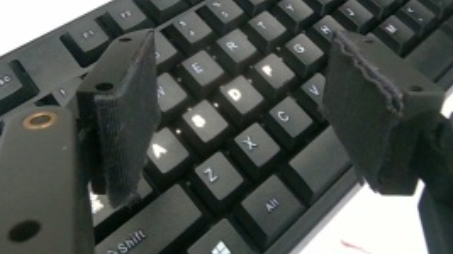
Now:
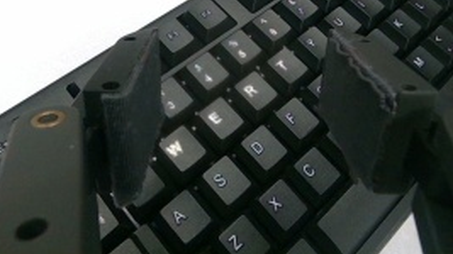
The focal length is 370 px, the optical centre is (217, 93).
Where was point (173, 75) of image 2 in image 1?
[161, 30]
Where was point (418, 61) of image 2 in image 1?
[390, 28]
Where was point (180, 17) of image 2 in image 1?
out of view
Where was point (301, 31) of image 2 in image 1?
out of view
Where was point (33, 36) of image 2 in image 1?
out of view
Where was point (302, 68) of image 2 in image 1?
[281, 29]
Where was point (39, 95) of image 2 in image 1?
[34, 43]
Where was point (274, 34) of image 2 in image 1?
out of view
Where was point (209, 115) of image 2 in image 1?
[192, 65]
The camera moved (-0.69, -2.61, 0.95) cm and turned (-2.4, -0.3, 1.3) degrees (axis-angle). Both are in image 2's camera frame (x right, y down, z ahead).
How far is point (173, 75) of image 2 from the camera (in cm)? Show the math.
Same point in image 1: (161, 30)
Lens distortion: small
Without the rotation = (161, 30) rotated by (2.4, 0.3, -1.3) degrees = (161, 15)
Disparity in y = 15 - 75 = -60 px
Pixels from centre = 15 - 93 = -78 px
Depth = (focal length × move down - pixels from centre × move ahead) / disparity = (370 × (-2.61) - (-78) × 0.95) / (-60) = (-965.7 - (-74.1)) / (-60) = -891.6 / (-60) = 14.9 cm
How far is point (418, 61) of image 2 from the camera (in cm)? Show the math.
Same point in image 1: (390, 28)
Lens distortion: small
Without the rotation = (390, 28) rotated by (2.4, 0.3, -1.3) degrees = (392, 8)
Disparity in y = 8 - 61 = -53 px
Pixels from centre = 8 - 93 = -85 px
Depth = (focal length × move down - pixels from centre × move ahead) / disparity = (370 × (-2.61) - (-85) × 0.95) / (-53) = (-965.7 - (-80.75)) / (-53) = -884.95 / (-53) = 16.7 cm
